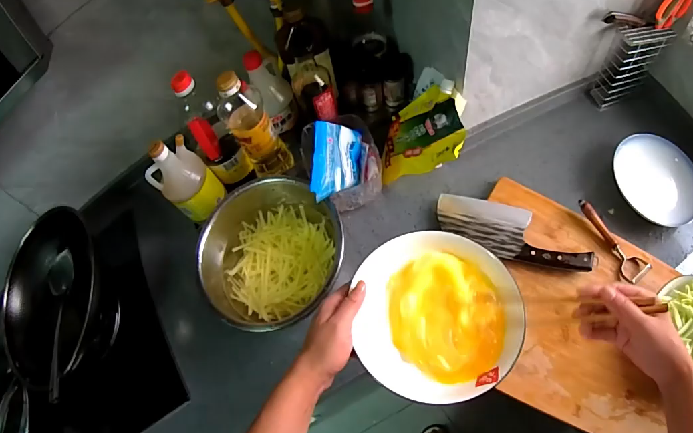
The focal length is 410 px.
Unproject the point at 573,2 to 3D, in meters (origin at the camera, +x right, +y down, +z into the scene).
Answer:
(0.321, -0.347, 0.506)

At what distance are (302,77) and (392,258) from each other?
340 mm

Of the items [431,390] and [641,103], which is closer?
[431,390]

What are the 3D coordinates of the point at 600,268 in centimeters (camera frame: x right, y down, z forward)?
(40.8, 7.9, 57.2)

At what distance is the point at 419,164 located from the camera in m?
0.671

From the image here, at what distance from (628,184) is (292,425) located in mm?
662

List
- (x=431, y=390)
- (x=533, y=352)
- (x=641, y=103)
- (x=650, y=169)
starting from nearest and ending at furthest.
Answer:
(x=431, y=390), (x=533, y=352), (x=650, y=169), (x=641, y=103)

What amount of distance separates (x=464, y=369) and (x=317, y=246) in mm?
315

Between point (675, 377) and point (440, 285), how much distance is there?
286 millimetres

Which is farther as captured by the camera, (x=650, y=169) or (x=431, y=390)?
(x=650, y=169)

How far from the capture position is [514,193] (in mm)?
649

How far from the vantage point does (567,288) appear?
0.571 metres

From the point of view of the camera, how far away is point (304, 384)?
387 millimetres

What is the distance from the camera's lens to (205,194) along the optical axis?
2.262ft

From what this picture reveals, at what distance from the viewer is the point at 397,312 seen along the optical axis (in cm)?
46.3

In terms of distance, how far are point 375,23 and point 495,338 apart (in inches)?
24.50

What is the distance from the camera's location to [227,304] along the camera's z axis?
0.628 m

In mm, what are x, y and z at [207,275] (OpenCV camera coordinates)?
(-221, 84, 614)

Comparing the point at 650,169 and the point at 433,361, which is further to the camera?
the point at 650,169

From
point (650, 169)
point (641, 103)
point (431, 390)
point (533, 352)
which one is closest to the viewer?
point (431, 390)

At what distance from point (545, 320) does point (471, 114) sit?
36.4 centimetres

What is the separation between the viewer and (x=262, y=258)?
664 millimetres

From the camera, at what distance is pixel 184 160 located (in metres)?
0.631
